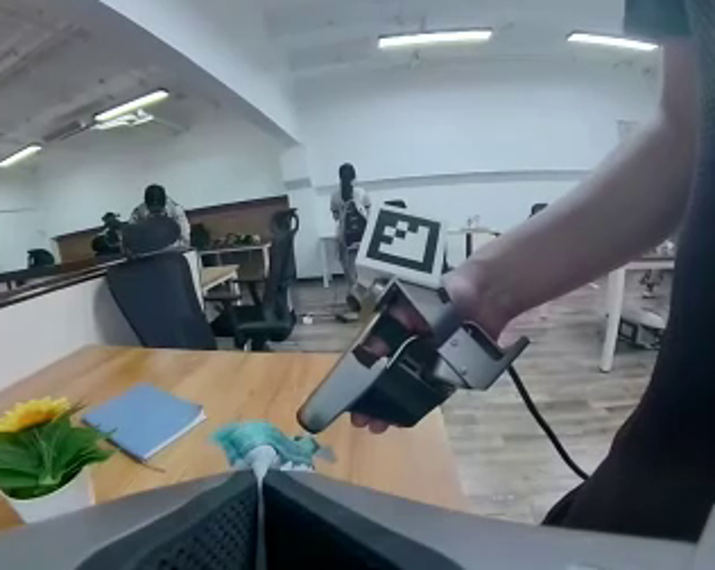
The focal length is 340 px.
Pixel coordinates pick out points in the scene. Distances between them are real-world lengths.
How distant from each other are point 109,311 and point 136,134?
514.6 cm

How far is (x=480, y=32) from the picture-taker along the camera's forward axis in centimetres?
347.0

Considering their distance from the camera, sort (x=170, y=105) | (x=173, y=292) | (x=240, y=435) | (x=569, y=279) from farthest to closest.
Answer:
1. (x=170, y=105)
2. (x=173, y=292)
3. (x=569, y=279)
4. (x=240, y=435)

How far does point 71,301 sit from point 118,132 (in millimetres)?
5421

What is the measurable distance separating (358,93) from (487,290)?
5035 millimetres

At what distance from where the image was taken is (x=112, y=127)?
13.829 ft

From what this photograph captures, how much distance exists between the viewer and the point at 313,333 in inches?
127.34

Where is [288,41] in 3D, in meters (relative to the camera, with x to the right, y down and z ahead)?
(-0.717, -3.130, 3.827)

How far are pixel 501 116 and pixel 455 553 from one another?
17.637ft

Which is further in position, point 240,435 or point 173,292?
point 173,292

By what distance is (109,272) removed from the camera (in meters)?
0.927

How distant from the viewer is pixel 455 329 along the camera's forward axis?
10.31 inches

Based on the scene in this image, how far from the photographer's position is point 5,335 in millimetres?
559

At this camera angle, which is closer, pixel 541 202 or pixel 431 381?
pixel 431 381

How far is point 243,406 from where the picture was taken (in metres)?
0.583

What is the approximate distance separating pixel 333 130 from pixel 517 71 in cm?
267.6

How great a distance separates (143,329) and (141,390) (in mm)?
496

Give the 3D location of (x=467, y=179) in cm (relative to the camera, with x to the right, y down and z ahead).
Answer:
(154.2, -143.6, 474.6)

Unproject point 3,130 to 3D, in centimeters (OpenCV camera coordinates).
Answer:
(-544.8, -269.7, 334.2)

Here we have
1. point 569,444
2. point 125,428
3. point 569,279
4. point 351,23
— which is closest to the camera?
point 569,279

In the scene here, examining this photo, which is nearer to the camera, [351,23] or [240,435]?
[240,435]

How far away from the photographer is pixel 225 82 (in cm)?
226.2

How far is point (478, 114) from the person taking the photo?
14.788ft
